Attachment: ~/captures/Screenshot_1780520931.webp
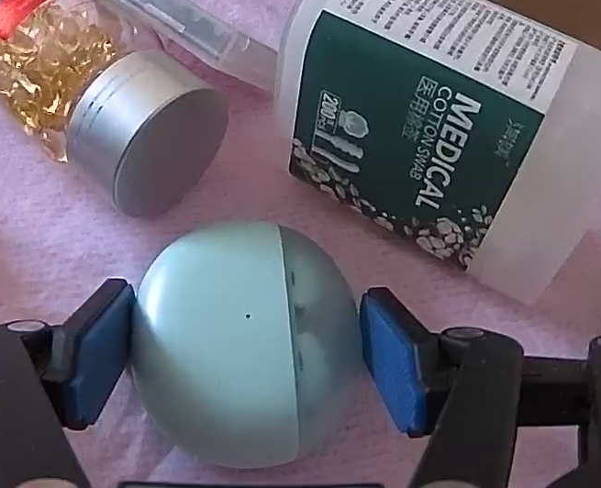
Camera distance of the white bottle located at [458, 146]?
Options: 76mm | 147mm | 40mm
147mm
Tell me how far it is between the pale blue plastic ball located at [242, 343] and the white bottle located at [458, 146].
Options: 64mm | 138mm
64mm
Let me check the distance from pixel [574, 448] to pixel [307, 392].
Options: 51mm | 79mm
79mm
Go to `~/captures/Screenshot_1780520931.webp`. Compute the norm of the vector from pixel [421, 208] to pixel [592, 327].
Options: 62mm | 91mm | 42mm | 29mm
62mm
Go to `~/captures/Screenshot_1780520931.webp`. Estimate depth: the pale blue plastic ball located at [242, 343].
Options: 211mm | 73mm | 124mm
124mm
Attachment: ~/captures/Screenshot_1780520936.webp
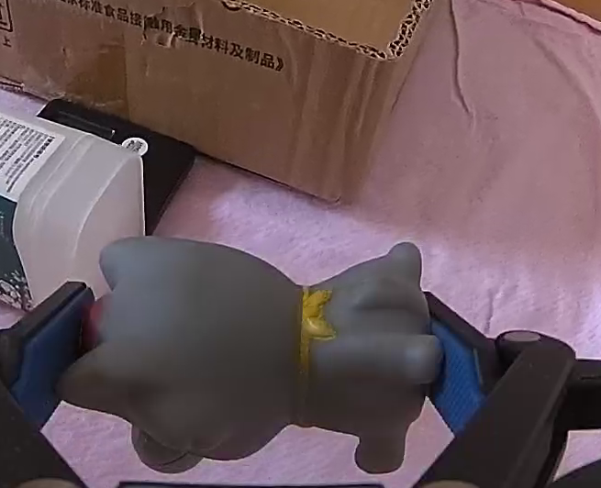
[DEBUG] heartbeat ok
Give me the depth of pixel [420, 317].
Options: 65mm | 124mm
124mm
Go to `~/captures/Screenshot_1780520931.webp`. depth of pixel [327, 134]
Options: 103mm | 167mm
167mm
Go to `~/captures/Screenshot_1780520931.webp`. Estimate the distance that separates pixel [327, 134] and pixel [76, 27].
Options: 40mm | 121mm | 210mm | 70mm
70mm
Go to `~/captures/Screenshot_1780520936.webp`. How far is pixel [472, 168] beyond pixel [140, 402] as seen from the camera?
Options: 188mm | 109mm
188mm
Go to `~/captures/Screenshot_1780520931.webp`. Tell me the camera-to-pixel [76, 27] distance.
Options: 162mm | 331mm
162mm
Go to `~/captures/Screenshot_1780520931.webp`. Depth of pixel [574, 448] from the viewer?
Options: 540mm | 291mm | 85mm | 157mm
157mm
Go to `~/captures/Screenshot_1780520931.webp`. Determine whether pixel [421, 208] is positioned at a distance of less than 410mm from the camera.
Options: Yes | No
Yes
